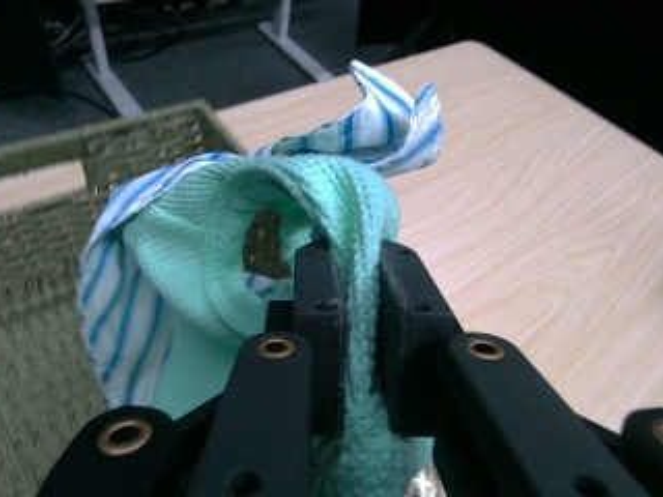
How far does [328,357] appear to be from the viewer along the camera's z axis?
78 mm

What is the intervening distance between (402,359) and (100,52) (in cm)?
171.8

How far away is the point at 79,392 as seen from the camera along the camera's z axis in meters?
0.277

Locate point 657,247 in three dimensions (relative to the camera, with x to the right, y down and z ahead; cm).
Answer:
(33.7, -0.1, 47.6)

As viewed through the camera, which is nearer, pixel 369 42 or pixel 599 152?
pixel 599 152

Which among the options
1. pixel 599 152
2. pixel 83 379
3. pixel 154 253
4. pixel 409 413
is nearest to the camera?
pixel 409 413

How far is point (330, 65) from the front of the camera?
1.846m

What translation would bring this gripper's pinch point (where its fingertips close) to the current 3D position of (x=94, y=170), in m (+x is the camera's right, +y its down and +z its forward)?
(-0.163, -0.058, 0.176)

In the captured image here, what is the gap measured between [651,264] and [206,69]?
1633 millimetres

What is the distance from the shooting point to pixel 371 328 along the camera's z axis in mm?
91

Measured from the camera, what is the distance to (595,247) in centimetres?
45.9

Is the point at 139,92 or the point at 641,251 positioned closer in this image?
the point at 641,251

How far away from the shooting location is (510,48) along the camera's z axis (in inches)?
58.26

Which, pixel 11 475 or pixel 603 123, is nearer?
pixel 11 475

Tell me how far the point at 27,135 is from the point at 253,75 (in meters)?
0.808

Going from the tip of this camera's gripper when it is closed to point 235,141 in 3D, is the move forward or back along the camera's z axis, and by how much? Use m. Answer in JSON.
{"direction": "forward", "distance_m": 0.176}

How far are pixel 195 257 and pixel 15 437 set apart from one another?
212mm

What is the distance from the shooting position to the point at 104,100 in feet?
4.879

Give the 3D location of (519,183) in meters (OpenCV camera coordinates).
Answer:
(0.206, -0.072, 0.502)

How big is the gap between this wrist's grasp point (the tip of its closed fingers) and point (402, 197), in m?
0.351

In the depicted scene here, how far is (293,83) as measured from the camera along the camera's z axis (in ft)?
5.654

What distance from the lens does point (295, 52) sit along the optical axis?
1.830m

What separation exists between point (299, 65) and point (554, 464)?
6.273 feet

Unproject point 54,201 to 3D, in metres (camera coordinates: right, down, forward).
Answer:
(-0.184, -0.031, 0.289)

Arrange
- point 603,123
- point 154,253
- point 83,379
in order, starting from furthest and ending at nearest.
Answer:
point 603,123 → point 83,379 → point 154,253

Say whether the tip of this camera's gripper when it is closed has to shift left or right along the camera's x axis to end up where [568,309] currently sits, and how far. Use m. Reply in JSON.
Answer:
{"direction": "right", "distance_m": 0.201}

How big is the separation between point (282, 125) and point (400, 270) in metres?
0.429
